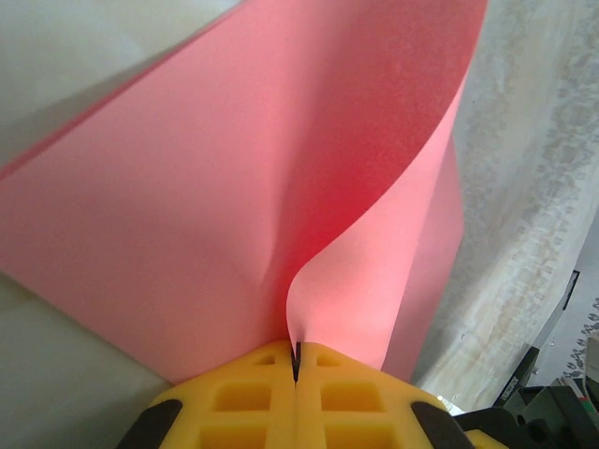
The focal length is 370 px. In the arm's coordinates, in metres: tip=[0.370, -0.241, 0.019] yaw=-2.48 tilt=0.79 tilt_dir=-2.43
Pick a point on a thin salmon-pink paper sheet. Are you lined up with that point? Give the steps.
Thin salmon-pink paper sheet: at (260, 194)
Spot straight below the gripper: (290, 357)
Error right in the picture ≈ -0.009 m
Error up in the picture ≈ 0.047 m
Picture right, in the arm's axes = (cos(yaw), sin(yaw)) = (cos(-2.48), sin(-2.48)) = (-0.789, -0.614)
Picture up, in the arm's axes = (-sin(yaw), cos(yaw)) = (0.614, -0.789)
Move = error right * picture right + error up * picture up = -0.009 * (-0.789, -0.614) + 0.047 * (0.614, -0.789) = (0.036, -0.032) m
Goal = tip + move = (0.370, -0.241) + (0.036, -0.032) = (0.406, -0.273) m
Length of the move = sqrt(0.036^2 + (-0.032)^2) = 0.048 m
Lined up (within 0.02 m)? 0.048 >= 0.02, so no
